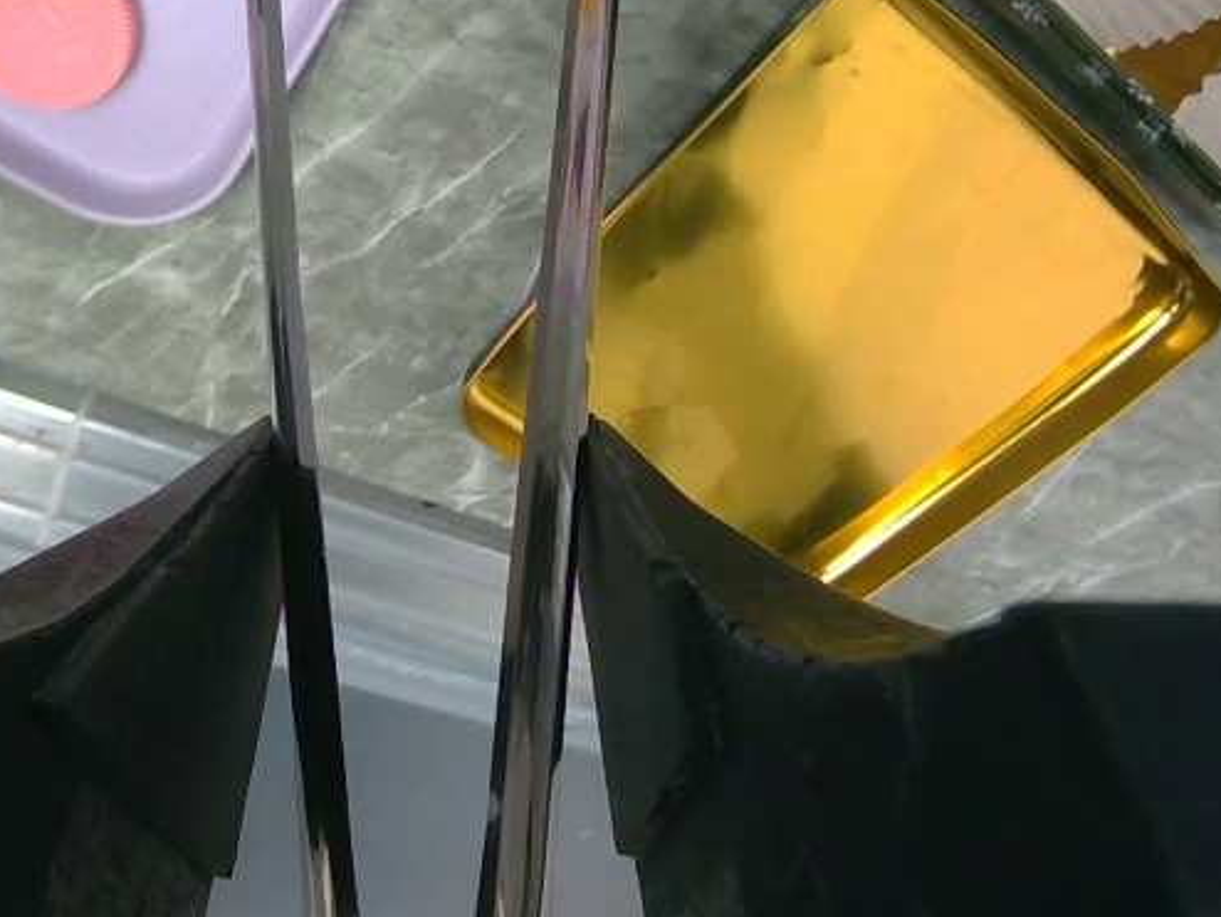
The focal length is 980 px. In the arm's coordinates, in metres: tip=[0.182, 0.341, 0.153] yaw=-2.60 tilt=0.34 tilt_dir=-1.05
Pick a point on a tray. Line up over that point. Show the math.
Tray: pixel (161, 159)
Going straight down, the gripper lands at: (449, 135)
Offset right in the image ≈ -0.078 m
Offset up in the image ≈ -0.004 m
Image right, in the arm's axes = (cos(yaw), sin(yaw)) = (cos(-2.60), sin(-2.60)) = (-0.857, -0.516)
Image up, in the arm's axes = (-sin(yaw), cos(yaw)) = (0.516, -0.857)
Move = offset right * image right + offset up * image up = -0.078 * (-0.857, -0.516) + (-0.004) * (0.516, -0.857) = (0.065, 0.044) m
New position = tip + move = (0.182, 0.341) + (0.065, 0.044) = (0.247, 0.385) m
Length of the move = sqrt(0.065^2 + 0.044^2) = 0.078 m
Lined up before the move (within 0.02 m)? 0.078 >= 0.02, so no
